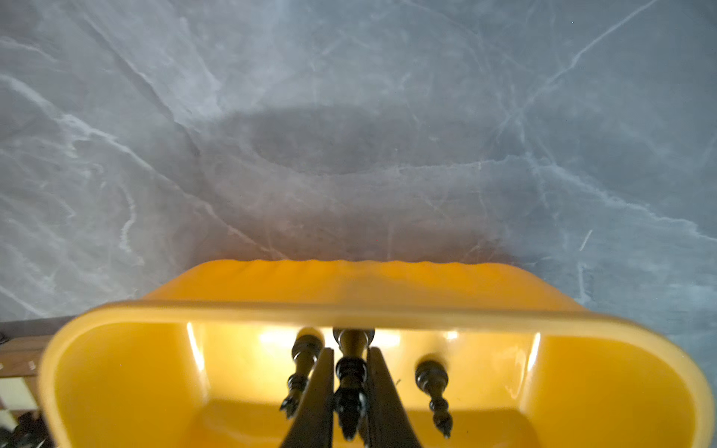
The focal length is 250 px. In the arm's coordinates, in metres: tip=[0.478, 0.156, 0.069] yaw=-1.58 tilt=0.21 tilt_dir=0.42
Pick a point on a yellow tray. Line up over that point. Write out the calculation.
Yellow tray: at (163, 370)
Spot straight below the gripper: (347, 360)
Error right in the image ≈ -0.111 m
Error up in the image ≈ -0.048 m
Image right, in the arm's axes = (cos(yaw), sin(yaw)) = (cos(-1.58), sin(-1.58)) = (-0.009, -1.000)
Image up, in the arm's axes = (-sin(yaw), cos(yaw)) = (1.000, -0.009)
Move = error right × image right + error up × image up = -0.111 × (-0.009, -1.000) + (-0.048) × (1.000, -0.009) = (-0.047, 0.111) m
New position = tip + move = (0.478, 0.156) + (-0.047, 0.111) = (0.431, 0.267) m
Distance to move = √((-0.047)² + 0.111²) = 0.121 m
Lined up to begin with (within 0.02 m)? 0.121 ≥ 0.02, so no
